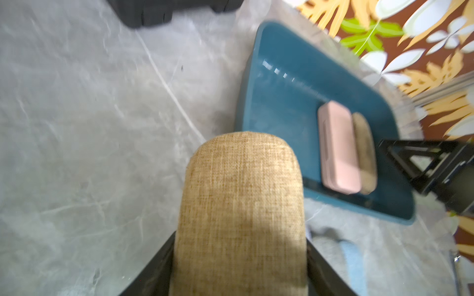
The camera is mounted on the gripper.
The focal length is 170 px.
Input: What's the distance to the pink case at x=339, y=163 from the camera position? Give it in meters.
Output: 0.291
